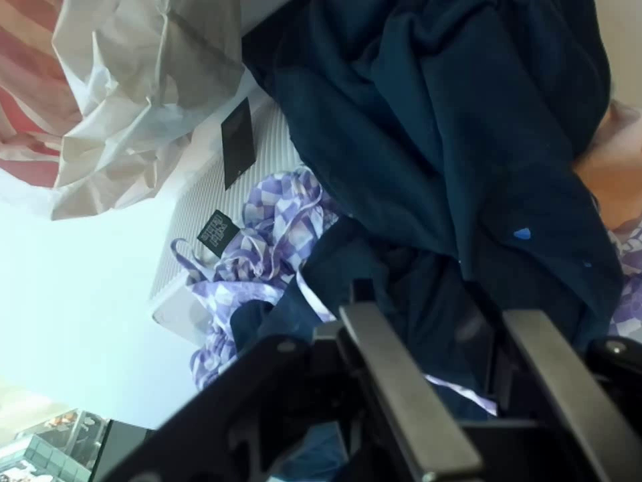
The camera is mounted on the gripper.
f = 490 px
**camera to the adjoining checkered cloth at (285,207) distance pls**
32.0 cm

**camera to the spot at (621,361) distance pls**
11.4 cm

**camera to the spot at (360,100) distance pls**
30.7 cm

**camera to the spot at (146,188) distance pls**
39.8 cm

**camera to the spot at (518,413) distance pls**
11.6 cm

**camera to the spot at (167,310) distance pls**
41.4 cm

